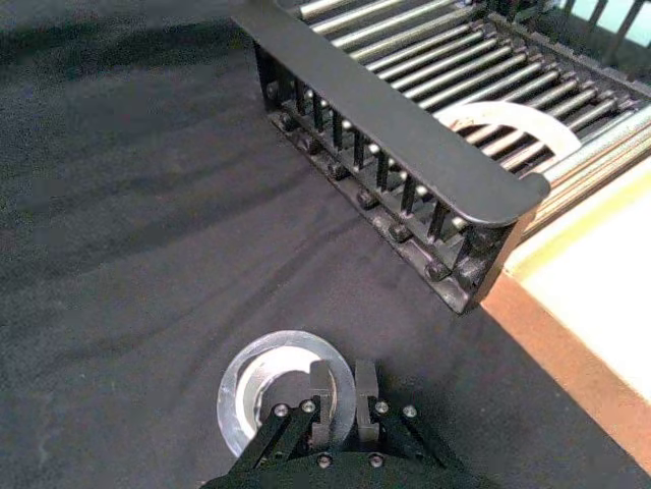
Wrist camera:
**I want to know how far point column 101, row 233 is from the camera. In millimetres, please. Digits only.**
259

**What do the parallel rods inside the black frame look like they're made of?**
They look like shiny metal.

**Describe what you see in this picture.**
A black gripper is positioned at a silvery roll of tape on a dark cloth, near a black-framed rack of metal rods with a pale ring on it.

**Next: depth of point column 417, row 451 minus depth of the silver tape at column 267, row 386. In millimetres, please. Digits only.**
-48

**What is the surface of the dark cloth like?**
It is plain and dark, with some soft creases and folds.

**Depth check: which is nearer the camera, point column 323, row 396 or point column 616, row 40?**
point column 323, row 396

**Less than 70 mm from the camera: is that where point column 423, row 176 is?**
no

